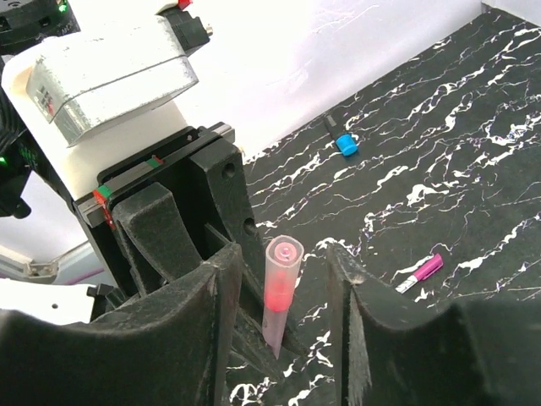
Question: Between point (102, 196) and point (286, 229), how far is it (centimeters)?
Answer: Approx. 43.5 centimeters.

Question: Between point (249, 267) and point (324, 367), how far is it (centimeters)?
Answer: Approx. 30.7 centimeters.

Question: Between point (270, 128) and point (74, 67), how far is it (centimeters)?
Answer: Approx. 60.2 centimeters.

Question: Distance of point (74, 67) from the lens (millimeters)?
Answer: Approx. 105 millimeters.

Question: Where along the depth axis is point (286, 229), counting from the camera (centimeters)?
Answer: Approx. 56.9 centimeters.

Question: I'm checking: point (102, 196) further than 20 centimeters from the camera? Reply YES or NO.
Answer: NO.

